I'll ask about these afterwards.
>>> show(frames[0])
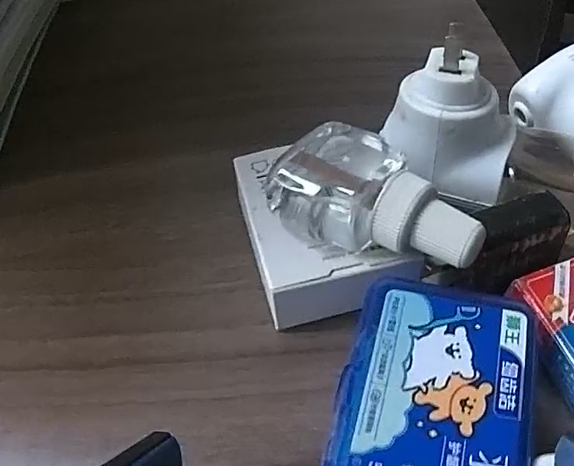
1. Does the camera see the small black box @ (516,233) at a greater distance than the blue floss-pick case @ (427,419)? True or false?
True.
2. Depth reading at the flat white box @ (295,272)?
204 mm.
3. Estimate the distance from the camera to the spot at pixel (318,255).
207 mm.
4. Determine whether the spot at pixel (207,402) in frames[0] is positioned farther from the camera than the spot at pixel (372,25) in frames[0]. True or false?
False.
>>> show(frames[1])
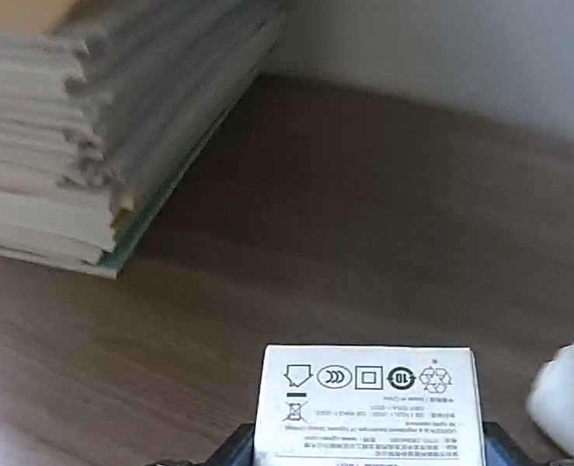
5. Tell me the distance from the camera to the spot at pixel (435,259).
309 mm.
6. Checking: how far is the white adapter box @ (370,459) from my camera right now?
127 mm.
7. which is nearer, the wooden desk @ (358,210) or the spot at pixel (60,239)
The spot at pixel (60,239).
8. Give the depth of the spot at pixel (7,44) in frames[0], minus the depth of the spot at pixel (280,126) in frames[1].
-106 mm.
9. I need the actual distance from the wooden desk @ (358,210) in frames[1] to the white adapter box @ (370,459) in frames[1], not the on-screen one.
226 mm.
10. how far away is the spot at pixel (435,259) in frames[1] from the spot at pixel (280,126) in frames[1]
169 mm.
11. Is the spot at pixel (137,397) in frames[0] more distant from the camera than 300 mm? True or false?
False.
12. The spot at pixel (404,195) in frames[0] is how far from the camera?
187 mm.
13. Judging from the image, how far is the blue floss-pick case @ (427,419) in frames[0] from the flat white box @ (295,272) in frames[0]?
73 mm.
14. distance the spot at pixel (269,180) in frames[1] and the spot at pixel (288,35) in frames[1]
187 mm.
